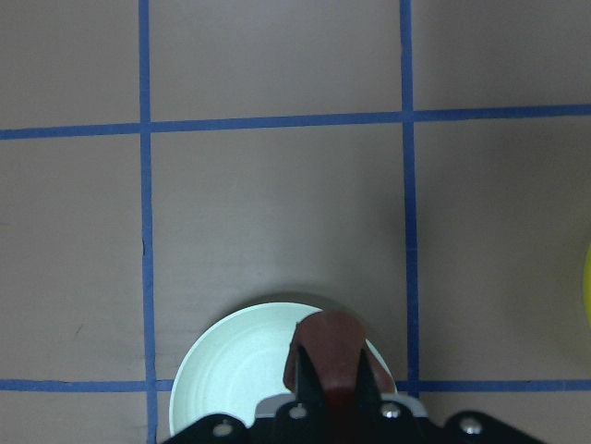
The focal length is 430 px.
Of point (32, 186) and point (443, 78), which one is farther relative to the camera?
point (32, 186)

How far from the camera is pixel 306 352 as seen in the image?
15.3 centimetres

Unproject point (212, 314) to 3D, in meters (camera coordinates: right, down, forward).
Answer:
(-0.081, 0.087, 0.398)

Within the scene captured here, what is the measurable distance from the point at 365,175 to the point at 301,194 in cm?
6.0

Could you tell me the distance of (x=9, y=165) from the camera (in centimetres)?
41.3

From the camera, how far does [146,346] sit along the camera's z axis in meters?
0.402

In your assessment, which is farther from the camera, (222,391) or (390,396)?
(222,391)

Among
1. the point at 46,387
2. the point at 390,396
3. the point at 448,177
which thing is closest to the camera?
the point at 390,396

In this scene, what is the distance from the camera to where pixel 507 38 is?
0.378m

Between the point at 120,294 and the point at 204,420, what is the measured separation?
330 mm

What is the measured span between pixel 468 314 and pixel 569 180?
5.79 inches

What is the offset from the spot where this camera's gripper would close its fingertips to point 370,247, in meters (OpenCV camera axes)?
(0.053, -0.035, 0.227)

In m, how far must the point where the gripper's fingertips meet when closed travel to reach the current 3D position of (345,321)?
0.021

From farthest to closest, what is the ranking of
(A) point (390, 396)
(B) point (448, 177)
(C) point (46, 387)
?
(C) point (46, 387) > (B) point (448, 177) > (A) point (390, 396)

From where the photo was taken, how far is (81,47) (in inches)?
16.04

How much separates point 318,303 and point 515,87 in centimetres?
26.1

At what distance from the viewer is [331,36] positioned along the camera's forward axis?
390 mm

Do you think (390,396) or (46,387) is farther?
(46,387)

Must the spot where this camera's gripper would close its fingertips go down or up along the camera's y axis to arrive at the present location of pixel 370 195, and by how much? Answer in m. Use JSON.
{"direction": "up", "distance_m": 0.082}

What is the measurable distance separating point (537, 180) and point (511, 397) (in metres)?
0.193

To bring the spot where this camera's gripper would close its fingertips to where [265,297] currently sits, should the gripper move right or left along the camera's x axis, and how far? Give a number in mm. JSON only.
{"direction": "left", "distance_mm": 43}

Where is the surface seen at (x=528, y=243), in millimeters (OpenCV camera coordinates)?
(202, 20, 377)

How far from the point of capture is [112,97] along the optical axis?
1.329 feet

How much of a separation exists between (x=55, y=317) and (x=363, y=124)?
34.4 cm

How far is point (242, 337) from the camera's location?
39.0cm

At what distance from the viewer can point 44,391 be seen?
0.410 metres

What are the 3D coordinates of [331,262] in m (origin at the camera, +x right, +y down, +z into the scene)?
(0.029, 0.037, 0.390)
